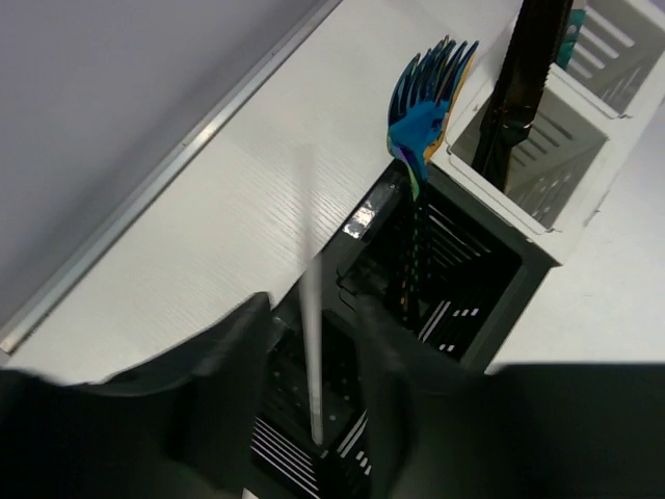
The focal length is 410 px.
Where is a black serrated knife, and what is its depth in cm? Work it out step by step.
Location: (515, 98)
Opposite edges: (496, 81), (541, 97)
Apparent size = sqrt((541 - 496)^2 + (97 - 81)^2) = 48 px
Real size ≈ 2.8 cm
Distance = focal length * real size / apparent size = 410 * 2.8 / 48 = 23.9 cm
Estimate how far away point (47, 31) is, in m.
0.202
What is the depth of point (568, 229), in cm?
22.7
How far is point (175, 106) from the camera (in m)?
0.333
